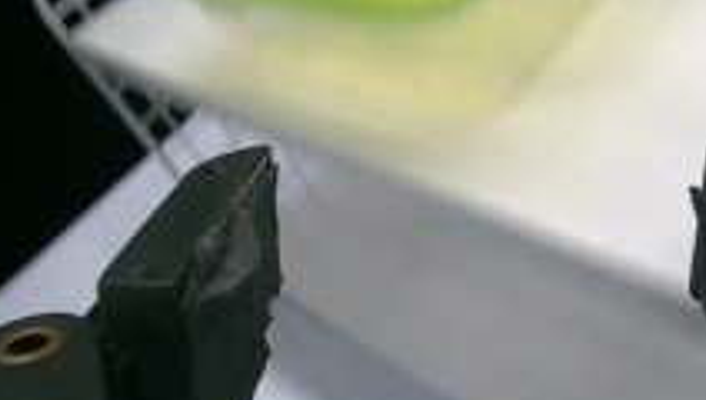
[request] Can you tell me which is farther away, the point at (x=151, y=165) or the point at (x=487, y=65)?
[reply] The point at (x=151, y=165) sits farther back.
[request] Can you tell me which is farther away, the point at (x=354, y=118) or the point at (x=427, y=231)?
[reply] The point at (x=427, y=231) sits farther back.
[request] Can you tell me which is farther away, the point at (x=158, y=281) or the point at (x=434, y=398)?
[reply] The point at (x=434, y=398) sits farther back.
